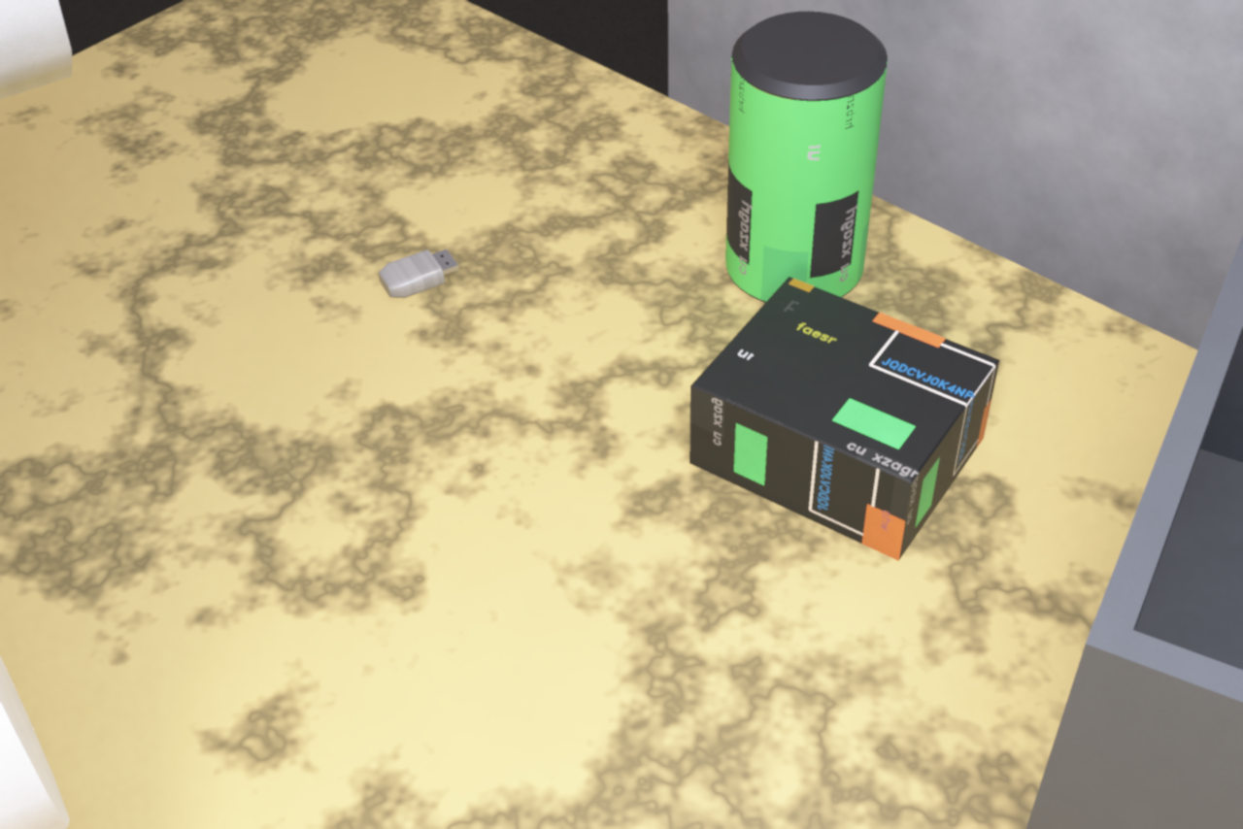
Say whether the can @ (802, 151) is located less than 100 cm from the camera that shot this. yep
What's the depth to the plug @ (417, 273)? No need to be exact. 72 cm
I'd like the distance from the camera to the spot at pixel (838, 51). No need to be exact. 65 cm
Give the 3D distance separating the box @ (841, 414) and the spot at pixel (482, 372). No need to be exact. 18 cm
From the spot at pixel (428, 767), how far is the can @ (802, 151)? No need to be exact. 30 cm
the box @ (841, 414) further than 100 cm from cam nope
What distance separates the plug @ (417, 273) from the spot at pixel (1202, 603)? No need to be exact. 37 cm
